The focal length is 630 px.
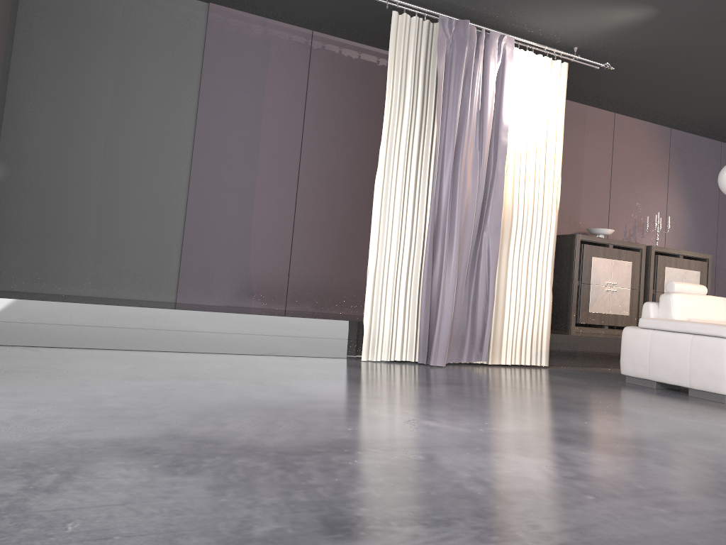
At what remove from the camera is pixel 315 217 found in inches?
237

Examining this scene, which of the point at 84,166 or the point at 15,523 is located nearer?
the point at 15,523

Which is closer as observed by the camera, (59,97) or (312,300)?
(59,97)

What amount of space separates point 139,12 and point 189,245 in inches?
80.9

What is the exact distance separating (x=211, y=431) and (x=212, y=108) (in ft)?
12.9

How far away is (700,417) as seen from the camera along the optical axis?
3.60m

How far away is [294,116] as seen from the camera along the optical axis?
5.97 metres

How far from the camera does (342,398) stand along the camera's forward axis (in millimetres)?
3186

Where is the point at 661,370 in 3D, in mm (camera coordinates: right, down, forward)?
(2258, 976, 4744)

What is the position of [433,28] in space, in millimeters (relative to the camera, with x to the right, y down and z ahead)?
(597, -1803, 5312)

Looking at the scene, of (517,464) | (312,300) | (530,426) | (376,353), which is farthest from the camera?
(312,300)

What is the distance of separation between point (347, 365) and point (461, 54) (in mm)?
2679

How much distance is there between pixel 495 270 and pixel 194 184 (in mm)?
2726

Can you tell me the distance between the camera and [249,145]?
18.9 feet

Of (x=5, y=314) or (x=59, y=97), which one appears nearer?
(x=5, y=314)

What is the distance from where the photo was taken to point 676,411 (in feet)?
12.2

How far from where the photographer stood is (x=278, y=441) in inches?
87.2

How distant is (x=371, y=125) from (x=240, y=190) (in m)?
1.51

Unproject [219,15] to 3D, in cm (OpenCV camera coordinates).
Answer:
(-130, -205, 569)

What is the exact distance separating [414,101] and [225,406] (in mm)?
3247

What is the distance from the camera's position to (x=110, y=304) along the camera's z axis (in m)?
4.32

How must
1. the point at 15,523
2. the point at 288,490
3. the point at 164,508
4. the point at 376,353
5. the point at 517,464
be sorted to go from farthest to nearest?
the point at 376,353, the point at 517,464, the point at 288,490, the point at 164,508, the point at 15,523

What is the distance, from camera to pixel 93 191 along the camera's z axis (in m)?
5.21
